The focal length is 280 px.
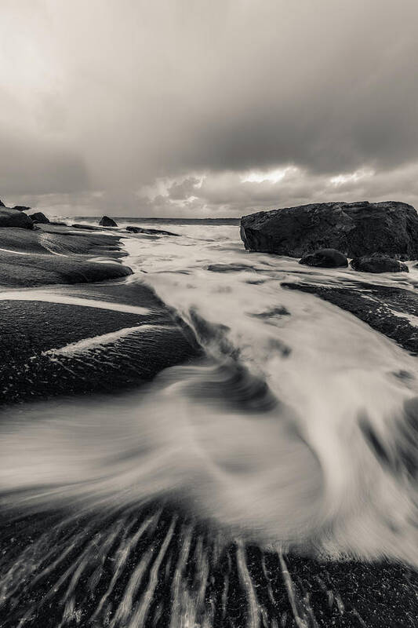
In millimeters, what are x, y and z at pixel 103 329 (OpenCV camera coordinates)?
(-1015, 148, 2748)

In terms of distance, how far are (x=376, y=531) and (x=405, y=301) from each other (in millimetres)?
3802

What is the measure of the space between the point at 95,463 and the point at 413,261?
10.3 metres

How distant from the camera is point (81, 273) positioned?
15.4 ft

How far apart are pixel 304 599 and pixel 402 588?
0.41 meters

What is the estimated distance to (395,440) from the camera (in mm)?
1955

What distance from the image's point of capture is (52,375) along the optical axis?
2076 mm

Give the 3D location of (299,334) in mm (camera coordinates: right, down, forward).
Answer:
(1061, 245, 3348)

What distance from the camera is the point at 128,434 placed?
183cm

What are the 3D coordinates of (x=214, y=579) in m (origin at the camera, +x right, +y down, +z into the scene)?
(0.02, 0.98, 1.04)

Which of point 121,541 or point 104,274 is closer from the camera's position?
point 121,541

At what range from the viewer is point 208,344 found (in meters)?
3.12

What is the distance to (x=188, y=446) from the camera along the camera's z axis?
176 centimetres

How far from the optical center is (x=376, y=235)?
27.3 ft

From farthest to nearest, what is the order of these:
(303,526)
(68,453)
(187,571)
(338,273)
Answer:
(338,273), (68,453), (303,526), (187,571)

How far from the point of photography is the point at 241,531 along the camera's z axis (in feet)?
4.15

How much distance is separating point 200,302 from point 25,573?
339 centimetres

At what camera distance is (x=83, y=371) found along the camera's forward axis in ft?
7.20

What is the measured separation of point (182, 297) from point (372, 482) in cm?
326

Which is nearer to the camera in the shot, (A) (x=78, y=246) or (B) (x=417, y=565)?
(B) (x=417, y=565)

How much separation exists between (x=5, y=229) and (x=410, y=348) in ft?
30.5

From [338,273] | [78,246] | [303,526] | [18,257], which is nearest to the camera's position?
[303,526]
